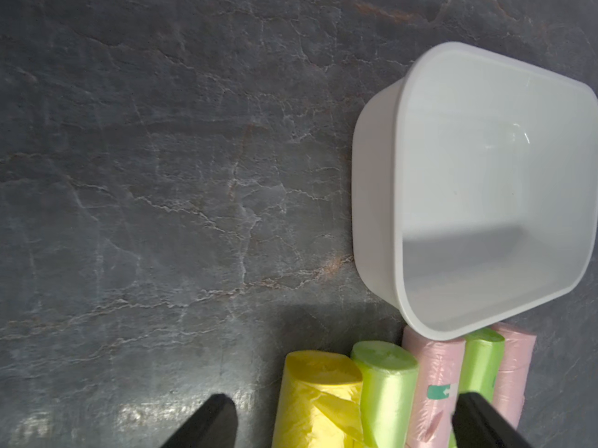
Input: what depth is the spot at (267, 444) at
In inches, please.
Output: Roughly 8 in.
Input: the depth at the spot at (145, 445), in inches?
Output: Roughly 7 in.
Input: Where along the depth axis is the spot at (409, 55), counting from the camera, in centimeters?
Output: Roughly 23 cm.
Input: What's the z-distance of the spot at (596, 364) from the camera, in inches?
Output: Roughly 17 in.
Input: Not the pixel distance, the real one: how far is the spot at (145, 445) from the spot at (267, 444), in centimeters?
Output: Roughly 8 cm.
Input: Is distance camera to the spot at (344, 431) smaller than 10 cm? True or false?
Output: False.
